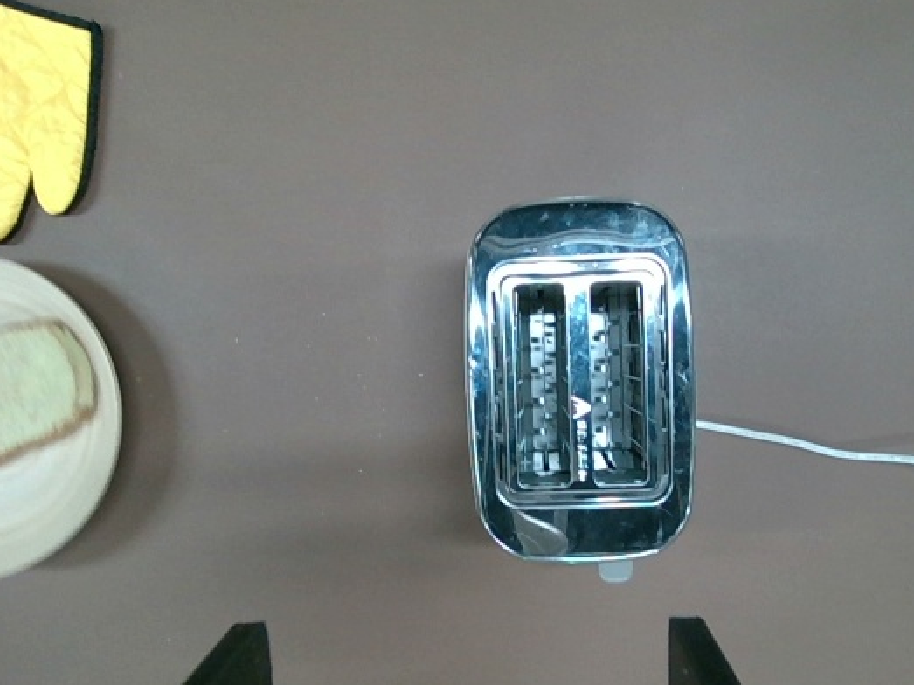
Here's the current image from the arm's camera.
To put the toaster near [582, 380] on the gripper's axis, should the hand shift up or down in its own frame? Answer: Move up.
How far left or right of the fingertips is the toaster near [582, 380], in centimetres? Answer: Best guess: 6.0 centimetres to the right.
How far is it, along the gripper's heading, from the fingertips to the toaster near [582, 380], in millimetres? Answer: The toaster near [582, 380] is 304 millimetres ahead.
